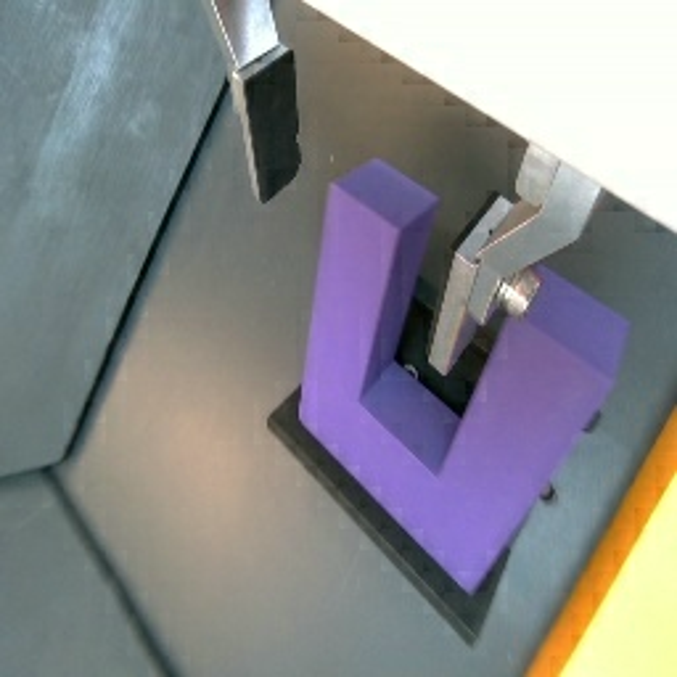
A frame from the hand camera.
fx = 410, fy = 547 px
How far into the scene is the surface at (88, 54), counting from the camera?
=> about 10.3 in
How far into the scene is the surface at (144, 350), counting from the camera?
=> about 11.7 in
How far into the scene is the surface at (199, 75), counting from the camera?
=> about 11.0 in
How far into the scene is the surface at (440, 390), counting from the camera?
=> about 7.9 in
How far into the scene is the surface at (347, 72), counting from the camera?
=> about 10.1 in
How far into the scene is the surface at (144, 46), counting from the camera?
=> about 10.6 in
